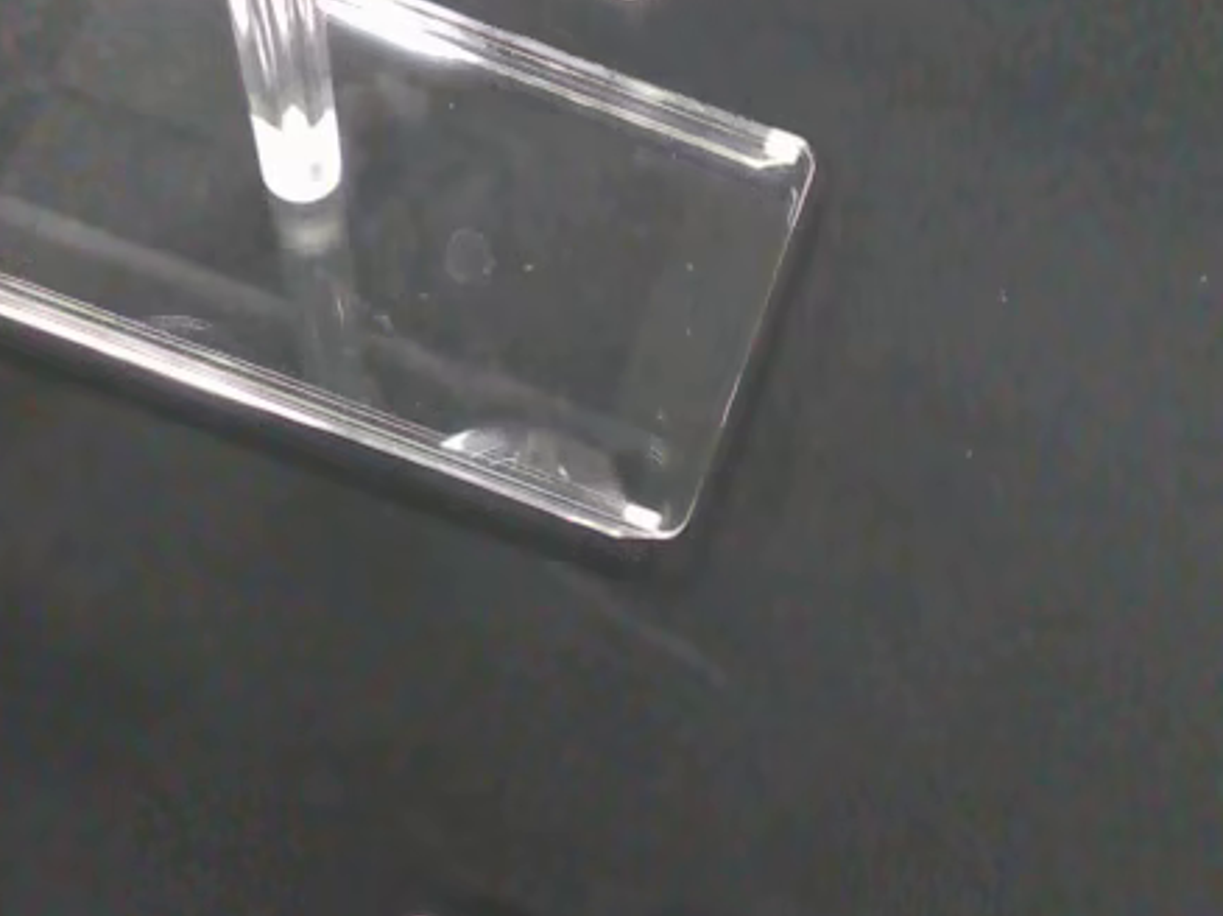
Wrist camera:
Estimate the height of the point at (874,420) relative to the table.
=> 0.000 metres
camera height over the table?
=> 0.325 metres
